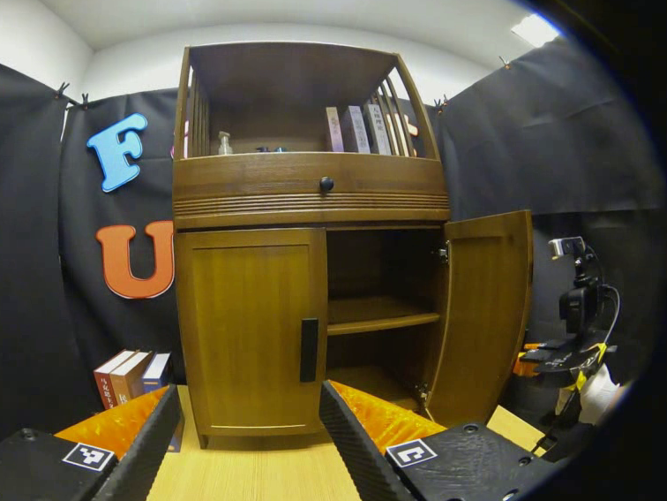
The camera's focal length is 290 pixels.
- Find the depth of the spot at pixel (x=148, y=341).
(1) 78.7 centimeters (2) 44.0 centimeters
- 1
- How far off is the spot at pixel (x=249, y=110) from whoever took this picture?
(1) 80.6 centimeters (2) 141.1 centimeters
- 1
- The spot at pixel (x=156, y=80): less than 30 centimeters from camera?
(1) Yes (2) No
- 2
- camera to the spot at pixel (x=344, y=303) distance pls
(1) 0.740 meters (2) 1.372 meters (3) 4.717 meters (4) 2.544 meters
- 1
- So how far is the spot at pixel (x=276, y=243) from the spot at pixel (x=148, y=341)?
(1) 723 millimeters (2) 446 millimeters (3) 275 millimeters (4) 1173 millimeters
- 1
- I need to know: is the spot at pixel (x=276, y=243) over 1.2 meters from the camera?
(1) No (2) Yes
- 1
